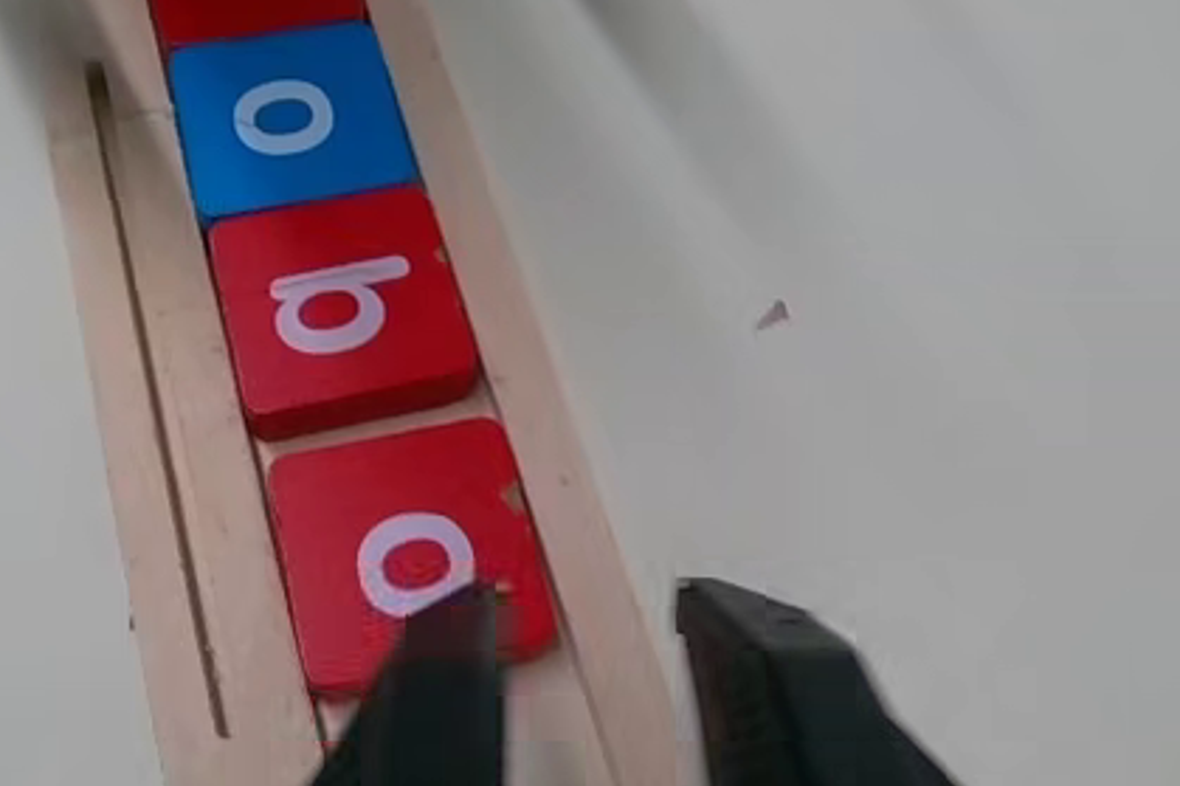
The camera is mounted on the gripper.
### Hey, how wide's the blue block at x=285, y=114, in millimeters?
29 mm wide.

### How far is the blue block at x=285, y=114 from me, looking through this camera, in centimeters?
14.6 cm from the camera.

